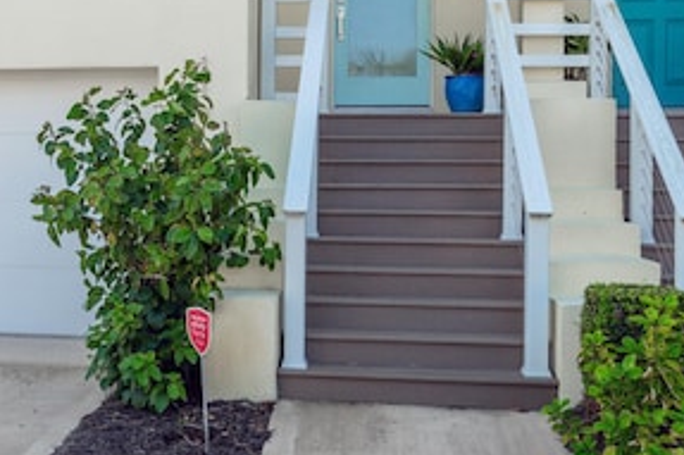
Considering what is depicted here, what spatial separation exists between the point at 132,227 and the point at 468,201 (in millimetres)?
2856

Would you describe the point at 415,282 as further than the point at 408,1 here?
No

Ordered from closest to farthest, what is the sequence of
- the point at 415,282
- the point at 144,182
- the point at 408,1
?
the point at 144,182
the point at 415,282
the point at 408,1

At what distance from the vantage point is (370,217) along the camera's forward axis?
7193 mm

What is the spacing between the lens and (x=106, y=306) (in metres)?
5.58

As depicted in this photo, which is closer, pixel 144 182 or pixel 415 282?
pixel 144 182

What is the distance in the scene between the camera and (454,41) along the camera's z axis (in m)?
9.54

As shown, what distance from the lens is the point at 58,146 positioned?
5.65 meters

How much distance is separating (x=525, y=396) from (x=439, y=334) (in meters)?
0.67

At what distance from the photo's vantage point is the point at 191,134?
570 centimetres

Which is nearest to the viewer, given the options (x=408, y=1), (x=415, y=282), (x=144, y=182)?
(x=144, y=182)

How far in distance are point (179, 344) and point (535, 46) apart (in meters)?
4.62

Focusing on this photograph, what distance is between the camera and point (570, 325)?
5.95 metres

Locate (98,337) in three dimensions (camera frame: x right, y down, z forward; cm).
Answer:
(-142, 65, 560)

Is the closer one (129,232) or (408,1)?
(129,232)

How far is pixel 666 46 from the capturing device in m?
9.83

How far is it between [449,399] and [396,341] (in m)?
0.47

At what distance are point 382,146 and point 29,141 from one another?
2.90 meters

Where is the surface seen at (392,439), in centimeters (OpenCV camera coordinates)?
(26, 114, 541)

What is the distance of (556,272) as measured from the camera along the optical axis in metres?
6.41

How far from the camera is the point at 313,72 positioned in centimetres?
692

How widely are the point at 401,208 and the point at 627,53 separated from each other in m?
1.89

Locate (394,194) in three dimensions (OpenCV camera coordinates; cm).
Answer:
(37, -25, 745)
